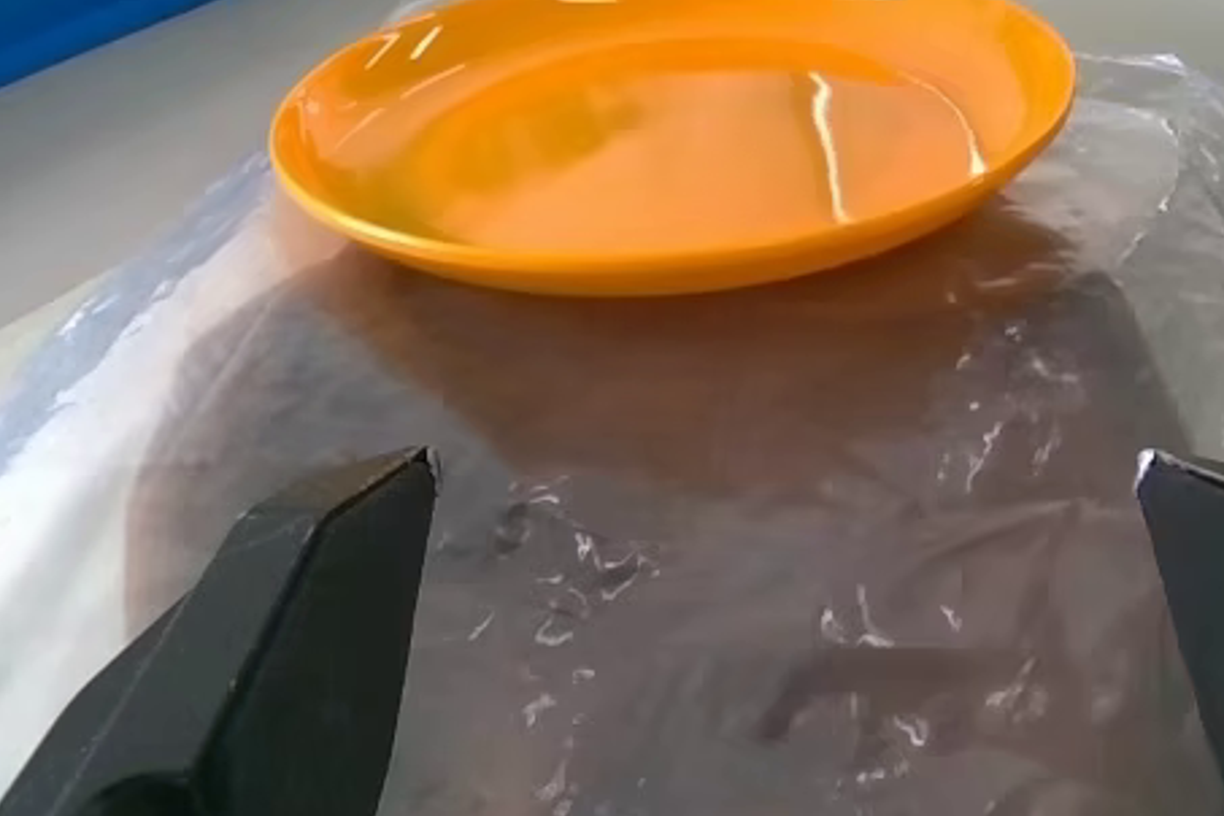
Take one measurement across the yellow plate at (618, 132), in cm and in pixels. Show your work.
Physical size ≈ 15.6 cm
Endpoints: (274, 162), (1071, 93)
Size in the image = √((1071 − 274)² + (162 − 93)²) = 800 px
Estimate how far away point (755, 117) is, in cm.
26.8
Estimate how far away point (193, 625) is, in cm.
6.8
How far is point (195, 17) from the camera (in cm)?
36.5
